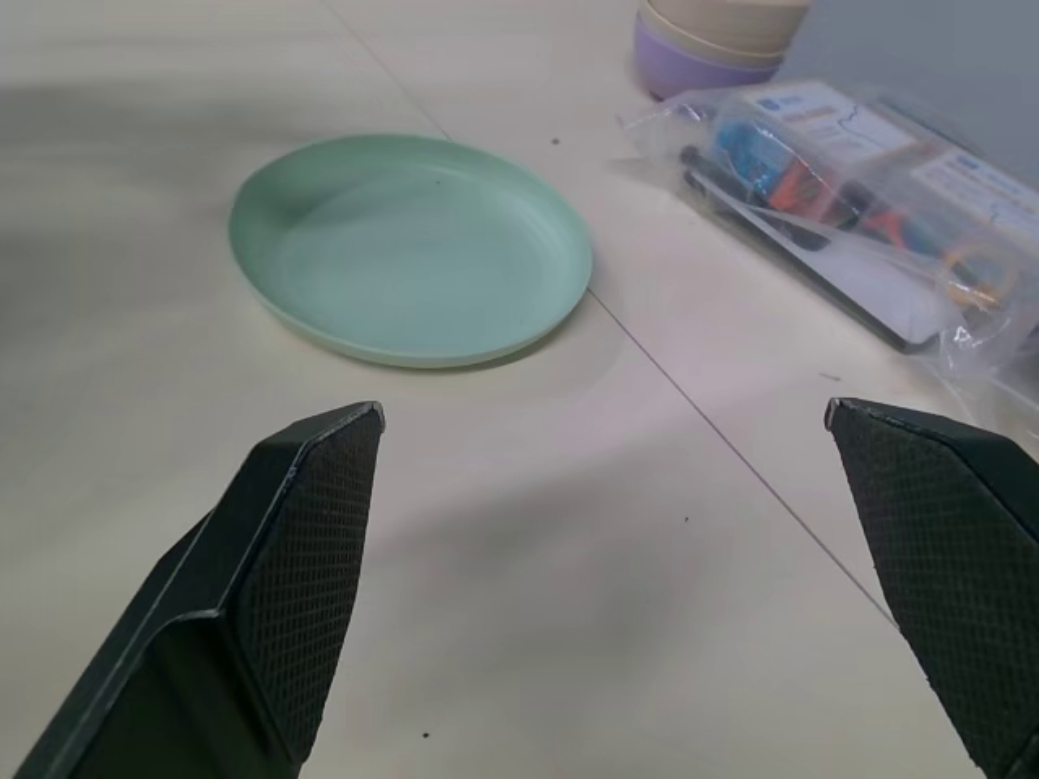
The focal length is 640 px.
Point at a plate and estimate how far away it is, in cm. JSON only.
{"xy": [406, 245], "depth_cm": 36.9}
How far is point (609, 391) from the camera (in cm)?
33.0
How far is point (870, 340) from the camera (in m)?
0.409
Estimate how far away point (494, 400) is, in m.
0.307
